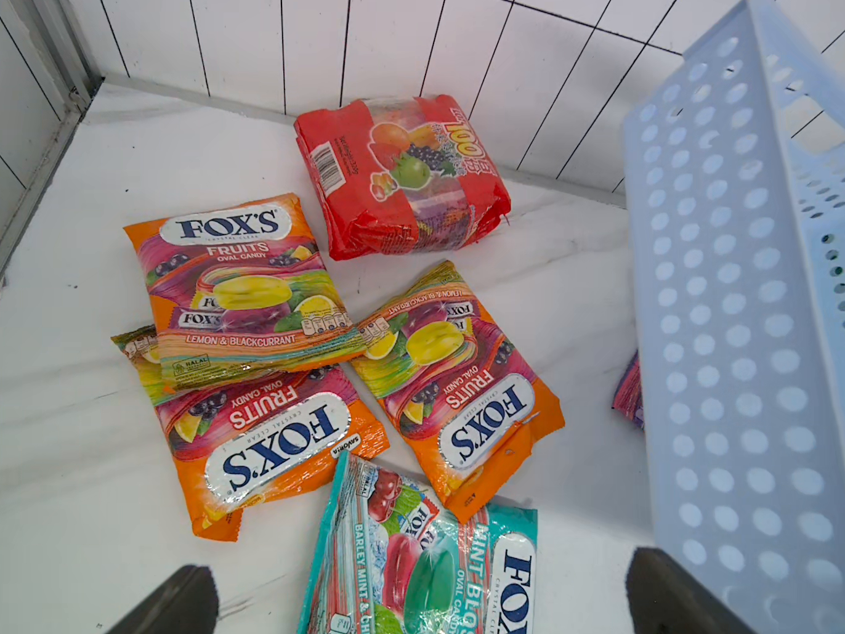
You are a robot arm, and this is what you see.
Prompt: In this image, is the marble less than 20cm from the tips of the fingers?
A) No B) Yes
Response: A) No

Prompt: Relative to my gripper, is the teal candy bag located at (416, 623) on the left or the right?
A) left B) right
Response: B) right

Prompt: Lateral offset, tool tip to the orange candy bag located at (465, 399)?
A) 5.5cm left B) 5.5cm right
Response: B) 5.5cm right

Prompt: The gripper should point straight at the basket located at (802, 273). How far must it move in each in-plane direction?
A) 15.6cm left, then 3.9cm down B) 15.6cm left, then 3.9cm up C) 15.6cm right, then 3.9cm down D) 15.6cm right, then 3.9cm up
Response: D) 15.6cm right, then 3.9cm up

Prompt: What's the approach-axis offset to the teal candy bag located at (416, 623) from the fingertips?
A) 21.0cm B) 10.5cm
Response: B) 10.5cm

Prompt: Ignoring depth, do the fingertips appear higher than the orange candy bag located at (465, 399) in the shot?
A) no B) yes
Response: A) no

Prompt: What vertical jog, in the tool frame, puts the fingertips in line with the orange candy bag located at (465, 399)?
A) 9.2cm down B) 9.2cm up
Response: A) 9.2cm down

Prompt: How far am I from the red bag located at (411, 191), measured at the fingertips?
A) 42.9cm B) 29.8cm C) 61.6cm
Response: B) 29.8cm

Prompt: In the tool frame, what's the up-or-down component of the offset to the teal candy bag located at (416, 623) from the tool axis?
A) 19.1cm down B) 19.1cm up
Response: A) 19.1cm down

